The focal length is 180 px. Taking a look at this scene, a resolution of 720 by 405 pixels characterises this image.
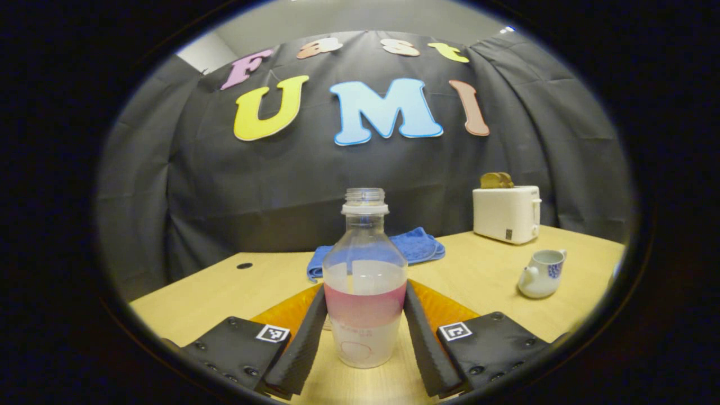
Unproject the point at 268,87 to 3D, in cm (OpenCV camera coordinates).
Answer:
(-40.9, -59.7, 54.9)

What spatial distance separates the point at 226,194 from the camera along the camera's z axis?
0.568 meters

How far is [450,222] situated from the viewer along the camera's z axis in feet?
1.902

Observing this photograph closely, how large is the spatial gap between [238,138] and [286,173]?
296 mm

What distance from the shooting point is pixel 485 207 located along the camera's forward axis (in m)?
0.455

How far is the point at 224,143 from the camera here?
55.3cm

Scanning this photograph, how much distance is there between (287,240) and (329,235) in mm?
159

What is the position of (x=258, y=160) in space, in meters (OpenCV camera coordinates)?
(-0.375, -0.191, 0.567)

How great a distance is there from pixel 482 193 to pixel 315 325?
0.572 metres

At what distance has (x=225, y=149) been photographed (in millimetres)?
556

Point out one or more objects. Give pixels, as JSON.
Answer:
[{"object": "water bottle", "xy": [364, 292]}]

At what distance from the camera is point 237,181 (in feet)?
1.862

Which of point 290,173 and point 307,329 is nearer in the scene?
point 307,329

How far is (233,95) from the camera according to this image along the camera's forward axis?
539mm

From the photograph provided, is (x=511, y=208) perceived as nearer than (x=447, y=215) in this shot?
Yes

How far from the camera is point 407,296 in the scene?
11.2 cm

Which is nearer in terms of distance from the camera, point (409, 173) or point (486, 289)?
point (486, 289)

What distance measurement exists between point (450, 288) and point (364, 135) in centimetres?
55.8
